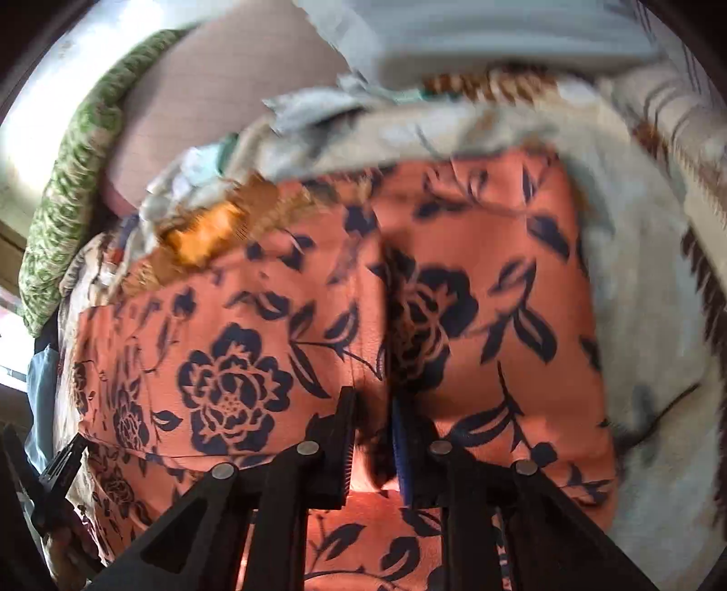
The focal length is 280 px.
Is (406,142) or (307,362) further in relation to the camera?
(406,142)

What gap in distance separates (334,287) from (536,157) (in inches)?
5.24

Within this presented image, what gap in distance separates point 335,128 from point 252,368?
0.216 meters

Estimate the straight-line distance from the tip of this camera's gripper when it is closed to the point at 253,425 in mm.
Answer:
64

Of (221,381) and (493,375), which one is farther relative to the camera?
(221,381)

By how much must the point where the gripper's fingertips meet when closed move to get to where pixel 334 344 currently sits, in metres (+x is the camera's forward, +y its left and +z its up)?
(0.001, 0.017, 0.025)

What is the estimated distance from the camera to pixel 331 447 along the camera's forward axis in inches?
3.07

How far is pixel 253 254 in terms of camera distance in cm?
16.4

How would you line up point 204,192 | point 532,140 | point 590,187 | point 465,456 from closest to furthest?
point 465,456, point 590,187, point 532,140, point 204,192

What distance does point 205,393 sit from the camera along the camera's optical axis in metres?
0.145

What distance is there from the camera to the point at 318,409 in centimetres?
12.6

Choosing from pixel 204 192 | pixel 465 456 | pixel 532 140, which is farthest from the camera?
pixel 204 192

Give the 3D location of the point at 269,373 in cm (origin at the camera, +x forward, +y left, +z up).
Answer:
(13.7, 5.2, -2.8)

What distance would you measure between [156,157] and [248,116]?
0.562 feet

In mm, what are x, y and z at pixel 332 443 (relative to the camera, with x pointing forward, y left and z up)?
(80, 11, -38)

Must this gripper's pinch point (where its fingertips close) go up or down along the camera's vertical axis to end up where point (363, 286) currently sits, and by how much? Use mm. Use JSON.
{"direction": "up", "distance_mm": 52}

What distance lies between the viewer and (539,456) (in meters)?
0.090

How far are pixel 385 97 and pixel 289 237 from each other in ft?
0.533

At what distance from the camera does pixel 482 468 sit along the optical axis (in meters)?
0.064

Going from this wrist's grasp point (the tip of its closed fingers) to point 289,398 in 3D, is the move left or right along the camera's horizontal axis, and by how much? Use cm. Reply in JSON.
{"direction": "left", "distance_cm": 4.0}

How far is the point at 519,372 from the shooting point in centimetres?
10.1

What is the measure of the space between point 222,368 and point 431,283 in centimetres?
12.5

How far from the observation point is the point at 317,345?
0.133 m

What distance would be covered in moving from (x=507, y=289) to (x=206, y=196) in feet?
0.965

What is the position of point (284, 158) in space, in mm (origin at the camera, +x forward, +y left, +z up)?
(212, 75, 144)

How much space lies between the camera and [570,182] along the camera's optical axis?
4.73 inches

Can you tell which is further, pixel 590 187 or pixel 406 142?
pixel 406 142
